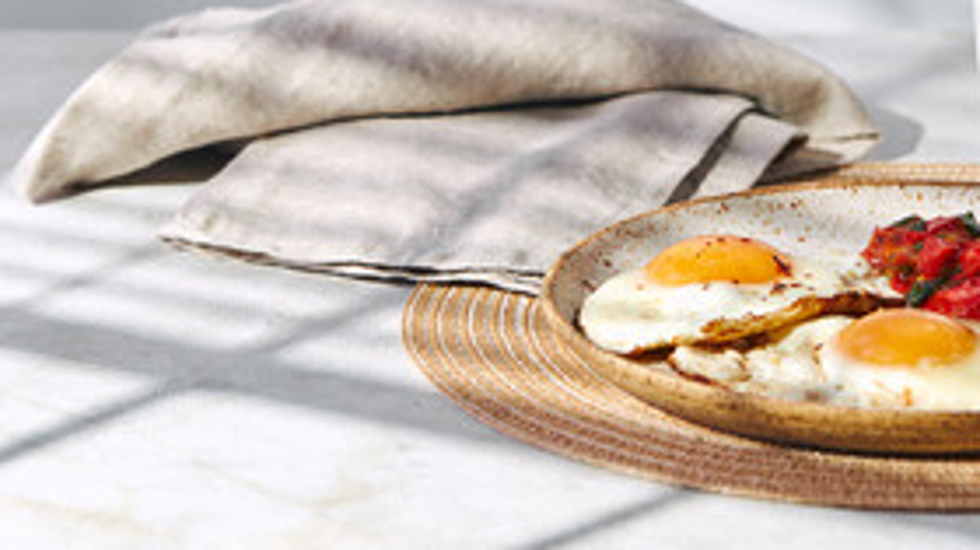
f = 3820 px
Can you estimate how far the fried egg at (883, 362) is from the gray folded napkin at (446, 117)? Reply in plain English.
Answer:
Taking depth into account, the gray folded napkin at (446, 117) and the fried egg at (883, 362) are 0.35 metres apart.
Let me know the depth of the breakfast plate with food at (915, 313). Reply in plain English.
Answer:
From the viewpoint of this photo, the breakfast plate with food at (915, 313) is 1.21 metres away.
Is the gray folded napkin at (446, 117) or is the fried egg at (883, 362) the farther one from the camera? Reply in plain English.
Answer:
Of the two, the gray folded napkin at (446, 117) and the fried egg at (883, 362), the farther is the gray folded napkin.
